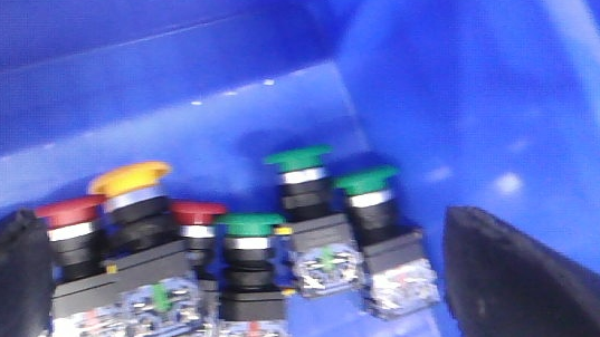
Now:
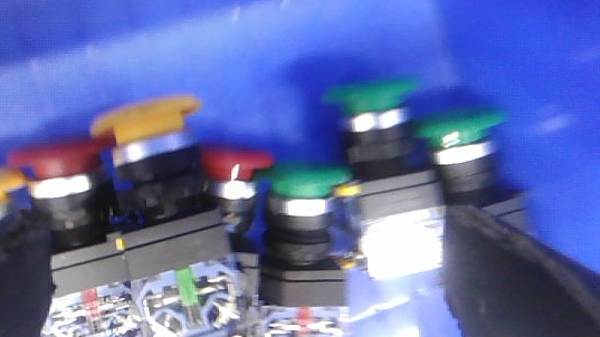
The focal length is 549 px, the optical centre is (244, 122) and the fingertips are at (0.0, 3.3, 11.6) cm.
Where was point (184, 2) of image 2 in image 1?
[159, 96]
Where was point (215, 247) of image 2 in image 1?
[179, 267]
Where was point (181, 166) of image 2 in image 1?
[155, 211]
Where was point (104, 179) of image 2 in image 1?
[101, 226]
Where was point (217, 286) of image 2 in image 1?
[182, 296]
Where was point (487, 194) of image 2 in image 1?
[389, 231]
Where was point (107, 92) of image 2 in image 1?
[103, 164]
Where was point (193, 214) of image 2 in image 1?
[164, 244]
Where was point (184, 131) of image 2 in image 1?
[158, 185]
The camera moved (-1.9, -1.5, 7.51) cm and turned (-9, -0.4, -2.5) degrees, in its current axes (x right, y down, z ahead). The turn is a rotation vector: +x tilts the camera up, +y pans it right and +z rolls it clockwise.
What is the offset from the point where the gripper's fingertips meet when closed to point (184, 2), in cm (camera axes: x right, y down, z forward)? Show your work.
Same point in image 1: (159, 96)
Lens distortion: small
Without the rotation = (159, 96) rotated by (9, 0.4, 2.5) degrees = (164, 5)
Disparity in x = 164 - 184 = -20 px
Pixels from centre = 164 - 244 = -80 px
Depth = (focal length · move right - pixels from centre · move ahead) / disparity = (549 · (-1.9) - (-80) · 7.51) / (-20) = (-1043.1 - (-600.8)) / (-20) = -442.3 / (-20) = 22.1 cm
Right of the camera = (x - centre x) · depth / focal length = (184 - 244) · 22.1 / 549 = -2.4 cm
Down from the camera = (y - centre y) · depth / focal length = (2 - 122) · 22.1 / 549 = -4.8 cm
Offset = (right, down, depth) - fingertips = (-2.4, -4.8, 22.1) - (0.0, 3.3, 11.6) = (-2.4, -8.1, 10.5) cm
Would closing now pinch that exact spot? no
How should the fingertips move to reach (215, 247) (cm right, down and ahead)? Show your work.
Same point in image 1: (179, 267)
Lens distortion: small
Without the rotation = (179, 267) rotated by (9, 0.4, 2.5) degrees = (180, 175)
Disparity in y = 175 - 247 = -72 px
Pixels from centre = 175 - 122 = 53 px
Depth = (focal length · move down - pixels from centre · move ahead) / disparity = (549 · (-1.5) - 53 · 7.51) / (-72) = (-823.5 - 398.03) / (-72) = -1221.53 / (-72) = 17.0 cm
Right of the camera = (x - centre x) · depth / focal length = (215 - 244) · 17.0 / 549 = -0.9 cm
Down from the camera = (y - centre y) · depth / focal length = (247 - 122) · 17.0 / 549 = 3.9 cm
Offset = (right, down, depth) - fingertips = (-0.9, 3.9, 17.0) - (0.0, 3.3, 11.6) = (-0.9, 0.6, 5.4) cm
Would closing now pinch that exact spot? no
